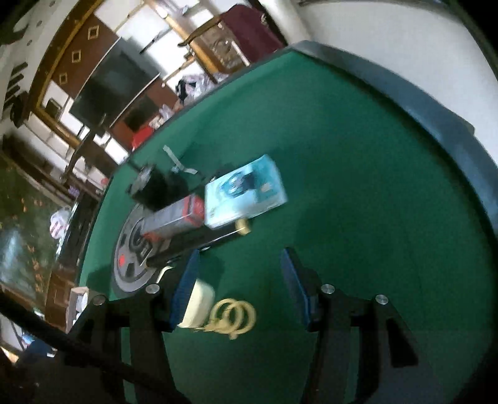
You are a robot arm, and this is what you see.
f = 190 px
Of the pouch and the blue box, the camera is closer to the pouch.
The longest side of the blue box is approximately 8.1 cm.
The estimated distance from the blue box at (x=246, y=193) to the pouch at (x=199, y=303) is 10.5 cm.
